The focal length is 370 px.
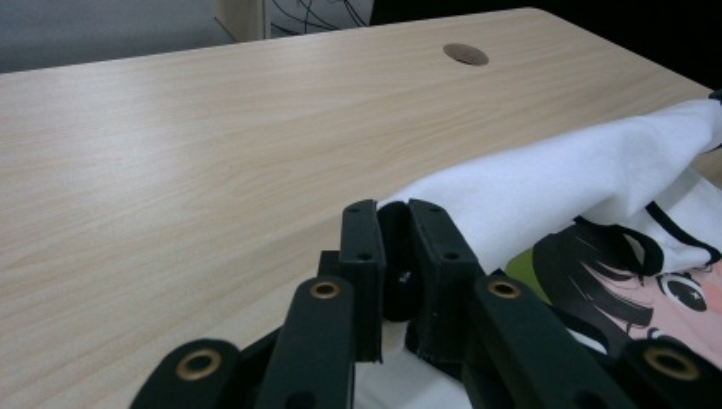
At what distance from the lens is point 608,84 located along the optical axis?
0.394 m

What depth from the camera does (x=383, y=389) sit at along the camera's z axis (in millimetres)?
146

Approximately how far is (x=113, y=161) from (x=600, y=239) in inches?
11.32

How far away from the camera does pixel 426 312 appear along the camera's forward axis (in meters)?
0.079

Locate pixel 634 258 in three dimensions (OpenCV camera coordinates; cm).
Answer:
(15.8, 3.1, 21.2)

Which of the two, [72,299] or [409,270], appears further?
[72,299]

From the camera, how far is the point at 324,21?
1.994 meters

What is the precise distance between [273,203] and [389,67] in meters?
0.197

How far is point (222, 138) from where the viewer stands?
9.22 inches

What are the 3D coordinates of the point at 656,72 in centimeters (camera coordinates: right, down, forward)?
(36.0, -16.1, 44.6)

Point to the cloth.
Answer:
(545, 183)

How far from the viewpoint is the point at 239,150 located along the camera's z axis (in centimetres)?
22.9

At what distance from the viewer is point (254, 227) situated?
19.1cm

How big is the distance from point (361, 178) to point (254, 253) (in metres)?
0.082

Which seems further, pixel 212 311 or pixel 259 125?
pixel 259 125

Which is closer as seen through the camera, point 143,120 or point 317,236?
point 317,236

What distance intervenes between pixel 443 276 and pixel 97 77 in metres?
0.292

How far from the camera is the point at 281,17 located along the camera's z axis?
1.938 meters
